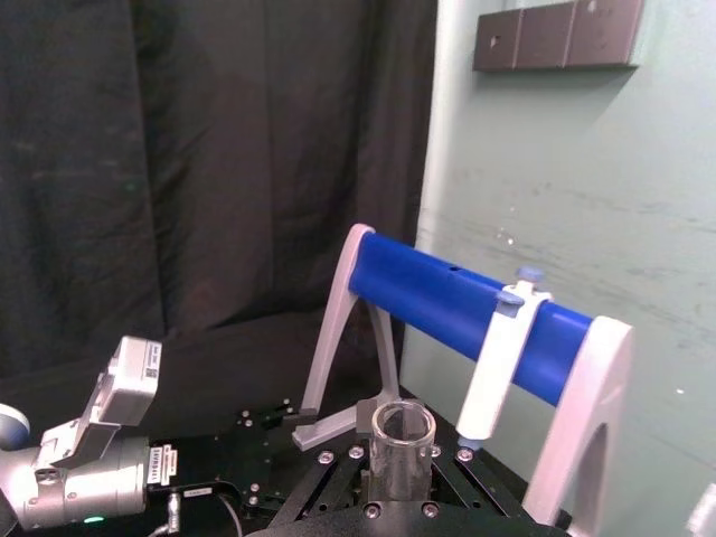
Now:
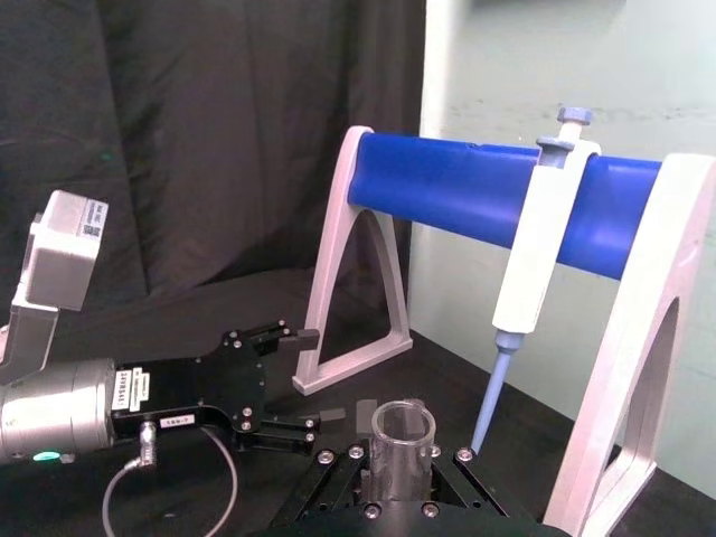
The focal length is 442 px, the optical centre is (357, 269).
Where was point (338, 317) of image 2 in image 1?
[337, 369]
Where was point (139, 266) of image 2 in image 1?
[158, 311]
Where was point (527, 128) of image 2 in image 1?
[519, 201]
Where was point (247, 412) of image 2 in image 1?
[255, 487]
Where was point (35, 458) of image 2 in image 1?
[85, 520]
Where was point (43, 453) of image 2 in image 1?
[92, 517]
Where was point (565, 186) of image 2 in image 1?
[517, 332]
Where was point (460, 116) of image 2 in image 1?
[460, 184]
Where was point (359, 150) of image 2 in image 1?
[360, 248]
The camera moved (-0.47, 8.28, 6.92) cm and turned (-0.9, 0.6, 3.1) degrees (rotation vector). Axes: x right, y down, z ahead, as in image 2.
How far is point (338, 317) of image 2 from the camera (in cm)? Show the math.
Same point in image 1: (337, 369)
Lens distortion: small
With the camera's turn undone = (337, 369) rotated by (0.9, -0.6, -3.1) degrees = (338, 363)
Shift in y = 363 - 317 = 46 px
Pixels from centre = 363 - 269 = 94 px
Depth = (focal length * move down - pixels from centre * move ahead) / shift = (442 * 8.28 - 94 * 6.92) / 46 = (3659.76 - 650.48) / 46 = 3009.28 / 46 = 65.4 cm
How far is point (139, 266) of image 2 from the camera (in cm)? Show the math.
Same point in image 1: (158, 311)
Lens distortion: small
With the camera's turn undone = (158, 311) rotated by (0.9, -0.6, -3.1) degrees = (155, 315)
Shift in y = 315 - 266 = 49 px
Pixels from centre = 315 - 269 = 46 px
Depth = (focal length * move down - pixels from centre * move ahead) / shift = (442 * 8.28 - 46 * 6.92) / 49 = (3659.76 - 318.32) / 49 = 3341.44 / 49 = 68.2 cm
